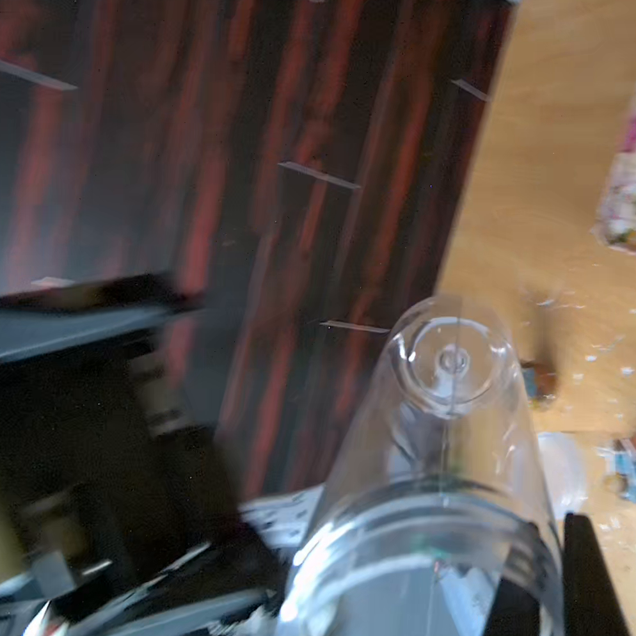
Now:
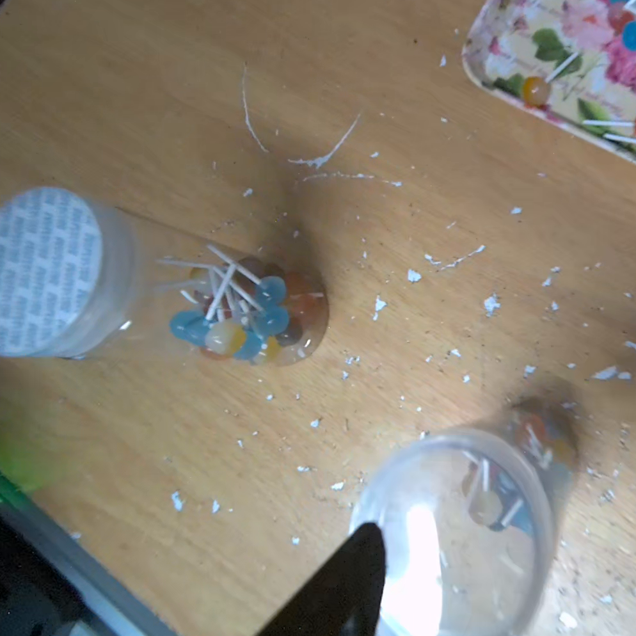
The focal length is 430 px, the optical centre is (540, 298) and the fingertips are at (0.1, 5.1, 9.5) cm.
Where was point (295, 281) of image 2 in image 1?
[542, 368]
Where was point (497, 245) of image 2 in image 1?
[626, 334]
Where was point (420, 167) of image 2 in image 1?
[589, 295]
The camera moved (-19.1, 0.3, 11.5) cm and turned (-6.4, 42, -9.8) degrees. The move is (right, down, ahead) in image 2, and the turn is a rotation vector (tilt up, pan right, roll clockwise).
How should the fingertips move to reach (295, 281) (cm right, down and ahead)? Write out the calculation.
In image 1: (542, 368)
Lens distortion: small
Without the rotation = (542, 368) rotated by (6.4, -42, 9.8) degrees = (147, 298)
Parallax in x = 147 − 295 = -148 px
Pixels from centre = 147 − 540 = -393 px
Depth = (focal length × move right − pixels from centre × move ahead) / parallax = (430 × (-19.1) − (-393) × 11.5) / (-148) = (-8213 − (-4519.5)) / (-148) = -3693.5 / (-148) = 25.0 cm
Right of the camera = (x − centre x) × depth / focal length = (295 − 540) × 25.0 / 430 = -14.2 cm
Down from the camera = (y − centre y) × depth / focal length = (281 − 298) × 25.0 / 430 = -1.0 cm
From the fingertips = (right, down, depth) − fingertips = (-14.2, -1.0, 25.0) − (0.1, 5.1, 9.5) = (-14.3, -6.1, 15.5) cm
Would the fingertips close on that exact spot? no
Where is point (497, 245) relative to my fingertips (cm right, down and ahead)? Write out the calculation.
In image 1: (626, 334)
Lens distortion: small
Without the rotation = (626, 334) rotated by (6.4, -42, 9.8) degrees = (282, 271)
Parallax in x = 282 − 497 = -215 px
Pixels from centre = 282 − 540 = -258 px
Depth = (focal length × move right − pixels from centre × move ahead) / parallax = (430 × (-19.1) − (-258) × 11.5) / (-215) = (-8213 − (-2967)) / (-215) = -5246 / (-215) = 24.4 cm
Right of the camera ≈ -2.4 cm
Down from the camera ≈ -2.8 cm
From the fingertips = (right, down, depth) − fingertips = (-2.4, -2.8, 24.4) − (0.1, 5.1, 9.5) = (-2.5, -7.9, 14.9) cm
Would the fingertips close on that exact spot? no
